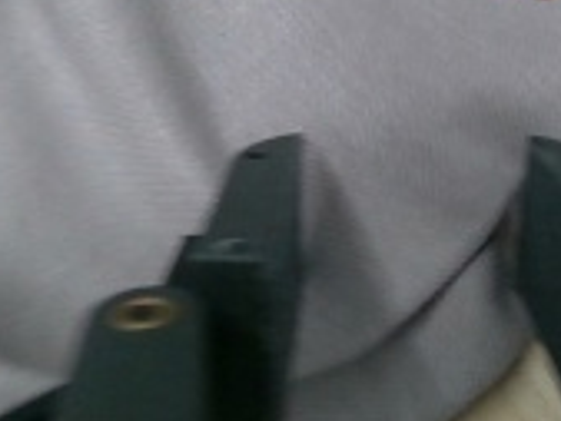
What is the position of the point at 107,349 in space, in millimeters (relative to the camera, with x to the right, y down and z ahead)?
(-14, 12, 64)

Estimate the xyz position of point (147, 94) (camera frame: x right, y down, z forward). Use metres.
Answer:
(-0.020, -0.018, 0.110)

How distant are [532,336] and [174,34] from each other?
0.231 ft

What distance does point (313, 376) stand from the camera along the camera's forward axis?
0.093m

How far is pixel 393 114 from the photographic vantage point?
0.325 feet

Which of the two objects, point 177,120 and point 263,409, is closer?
point 263,409

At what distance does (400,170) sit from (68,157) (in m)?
0.049

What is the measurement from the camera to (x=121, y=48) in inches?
4.47

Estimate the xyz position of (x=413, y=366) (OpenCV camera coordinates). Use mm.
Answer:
(17, 19, 91)

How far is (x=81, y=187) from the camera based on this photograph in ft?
0.350

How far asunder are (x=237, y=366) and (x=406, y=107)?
0.044 m

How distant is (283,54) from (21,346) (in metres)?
0.055

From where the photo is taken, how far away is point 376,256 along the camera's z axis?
0.314 ft

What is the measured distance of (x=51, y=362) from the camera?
0.330ft

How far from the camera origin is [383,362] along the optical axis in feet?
0.304

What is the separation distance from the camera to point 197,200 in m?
0.101

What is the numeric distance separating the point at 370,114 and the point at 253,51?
0.023 m

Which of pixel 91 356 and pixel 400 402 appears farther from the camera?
pixel 400 402

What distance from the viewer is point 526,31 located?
0.102 meters

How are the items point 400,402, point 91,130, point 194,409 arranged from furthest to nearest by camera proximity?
point 91,130 → point 400,402 → point 194,409

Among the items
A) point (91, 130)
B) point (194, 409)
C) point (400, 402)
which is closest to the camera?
point (194, 409)

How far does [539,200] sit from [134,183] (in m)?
0.055

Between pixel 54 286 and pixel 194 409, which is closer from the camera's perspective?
pixel 194 409
